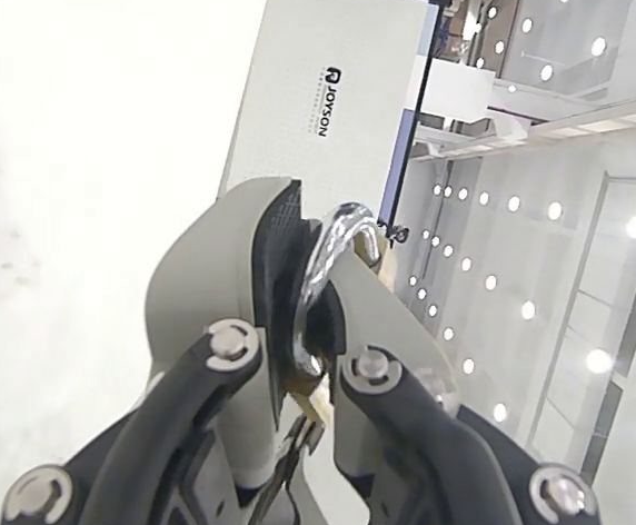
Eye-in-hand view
Prompt: I'd like the distance from the camera to the surface at (510, 353). No need to be exact.
Response: The camera sees the surface at (510, 353) at a depth of 673 cm.

Prompt: The surface at (82, 393) vs the surface at (334, 67), which is nearer the lens?
Response: Looking at the surface at (82, 393) and the surface at (334, 67), what sits nearer the lens is the surface at (82, 393).

Prompt: how far away is the surface at (334, 67) from the surface at (398, 345)
No need to be exact.
Response: The estimated distance from the surface at (334, 67) to the surface at (398, 345) is 291 cm.

Prompt: How far away does the surface at (494, 276) sit from the point where this was shot? No need to be exact.
Response: The camera is separated from the surface at (494, 276) by 724 cm.

Prompt: The surface at (198, 156) is how far from the camera? No need to be exact.
Response: From the lens, the surface at (198, 156) is about 49 cm away.

Prompt: So how far is the surface at (198, 156) from the surface at (494, 276)? No need to be exact.
Response: The surface at (198, 156) and the surface at (494, 276) are 720 cm apart.

Prompt: Pick the nearer of the surface at (398, 345) and the surface at (146, 239).
Response: Between the surface at (398, 345) and the surface at (146, 239), the lens is nearest to the surface at (398, 345).

Prompt: Not the pixel distance, the real one: how far is the surface at (82, 393) from the surface at (510, 353)? No need to be exact.
Response: The straight-line distance between the surface at (82, 393) and the surface at (510, 353) is 694 cm.

